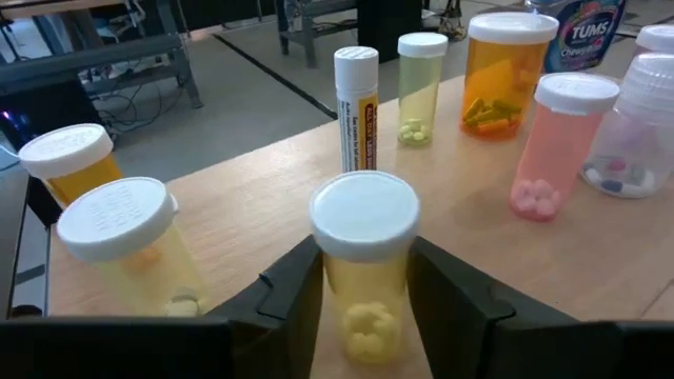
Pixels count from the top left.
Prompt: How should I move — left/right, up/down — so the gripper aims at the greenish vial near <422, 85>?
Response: 38 mm right; 46 mm up.

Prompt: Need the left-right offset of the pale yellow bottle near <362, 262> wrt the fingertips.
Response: 4 mm left.

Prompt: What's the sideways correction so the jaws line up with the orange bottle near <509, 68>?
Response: 85 mm right.

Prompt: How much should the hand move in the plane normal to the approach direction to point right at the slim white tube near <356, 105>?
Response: 3 mm left; 40 mm up.

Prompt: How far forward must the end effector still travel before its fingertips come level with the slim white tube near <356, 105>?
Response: 55 mm.

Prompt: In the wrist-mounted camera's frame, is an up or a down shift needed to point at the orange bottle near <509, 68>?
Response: Up.

